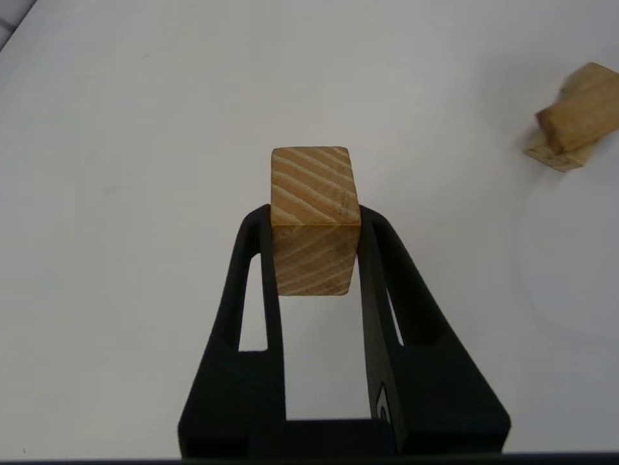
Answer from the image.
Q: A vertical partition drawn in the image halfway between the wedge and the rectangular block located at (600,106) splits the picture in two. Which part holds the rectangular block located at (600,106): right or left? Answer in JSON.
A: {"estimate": "right"}
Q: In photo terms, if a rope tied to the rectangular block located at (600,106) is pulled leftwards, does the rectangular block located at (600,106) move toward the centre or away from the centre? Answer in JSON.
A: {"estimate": "toward the centre"}
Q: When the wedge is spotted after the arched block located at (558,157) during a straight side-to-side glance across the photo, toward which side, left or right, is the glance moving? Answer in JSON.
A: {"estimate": "left"}
